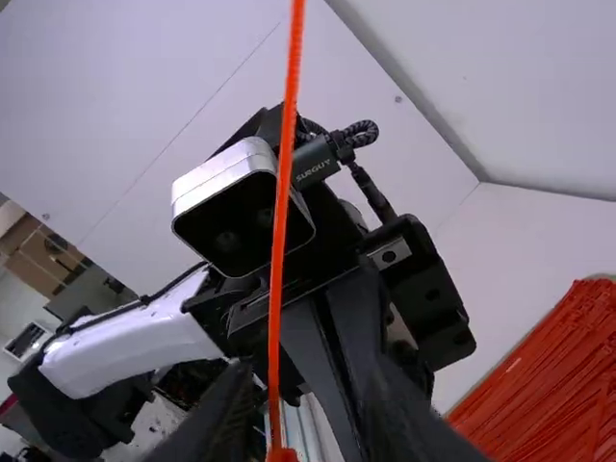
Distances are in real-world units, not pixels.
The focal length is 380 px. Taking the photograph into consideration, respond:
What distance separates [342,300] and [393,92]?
825mm

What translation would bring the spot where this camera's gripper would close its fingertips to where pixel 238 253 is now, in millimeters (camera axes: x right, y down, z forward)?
(-27, -28, 48)

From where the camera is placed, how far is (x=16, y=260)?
7.865ft

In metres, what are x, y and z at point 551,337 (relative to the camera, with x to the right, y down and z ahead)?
(0.339, 0.143, 0.524)

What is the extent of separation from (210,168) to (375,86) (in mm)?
811

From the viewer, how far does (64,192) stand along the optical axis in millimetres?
799

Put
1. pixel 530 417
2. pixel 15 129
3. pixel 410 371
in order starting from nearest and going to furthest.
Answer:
pixel 410 371 < pixel 530 417 < pixel 15 129

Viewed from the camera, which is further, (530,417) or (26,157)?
(26,157)

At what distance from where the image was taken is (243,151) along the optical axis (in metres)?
0.133

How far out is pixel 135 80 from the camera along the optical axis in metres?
0.771

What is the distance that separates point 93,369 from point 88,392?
0.112 feet

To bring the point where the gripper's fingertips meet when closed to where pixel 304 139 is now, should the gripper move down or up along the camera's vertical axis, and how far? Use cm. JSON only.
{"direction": "up", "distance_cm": 7.1}

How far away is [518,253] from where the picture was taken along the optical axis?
694mm

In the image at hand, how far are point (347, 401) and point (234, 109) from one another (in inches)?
31.12

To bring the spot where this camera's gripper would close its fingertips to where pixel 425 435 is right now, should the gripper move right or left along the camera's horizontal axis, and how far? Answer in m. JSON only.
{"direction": "right", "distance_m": 0.017}

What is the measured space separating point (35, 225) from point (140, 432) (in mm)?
2589

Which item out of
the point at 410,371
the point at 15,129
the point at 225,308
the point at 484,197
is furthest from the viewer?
the point at 484,197

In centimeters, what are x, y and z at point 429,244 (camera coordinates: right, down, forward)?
(5.3, 0.4, 16.6)

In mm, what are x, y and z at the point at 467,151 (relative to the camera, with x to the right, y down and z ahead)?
(392, -208, 933)

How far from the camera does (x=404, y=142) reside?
0.899 meters

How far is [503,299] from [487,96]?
376 millimetres

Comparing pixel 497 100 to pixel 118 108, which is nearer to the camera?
pixel 497 100

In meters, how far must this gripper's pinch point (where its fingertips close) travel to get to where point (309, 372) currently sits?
0.039

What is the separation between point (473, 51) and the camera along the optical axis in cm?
63.8

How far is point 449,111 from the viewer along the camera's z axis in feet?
2.812

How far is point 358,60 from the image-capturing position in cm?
83.9

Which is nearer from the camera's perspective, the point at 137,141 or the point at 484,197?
the point at 137,141
